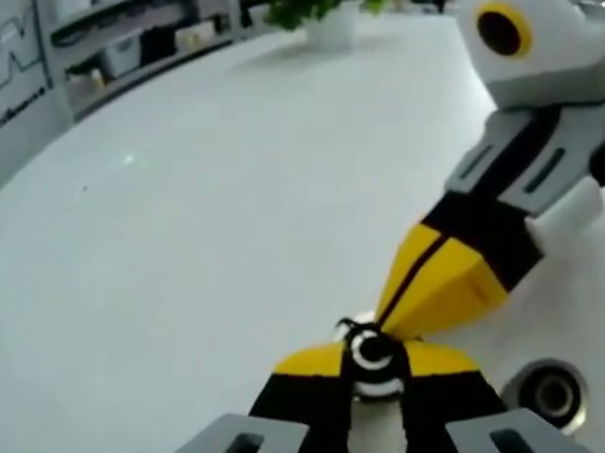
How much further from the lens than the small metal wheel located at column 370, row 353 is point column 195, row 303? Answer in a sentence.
Point column 195, row 303 is farther by 0.065 meters.
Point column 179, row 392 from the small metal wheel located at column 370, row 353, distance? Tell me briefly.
Approximately 0.108 meters.
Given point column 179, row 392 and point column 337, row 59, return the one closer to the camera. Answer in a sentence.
It's point column 179, row 392.
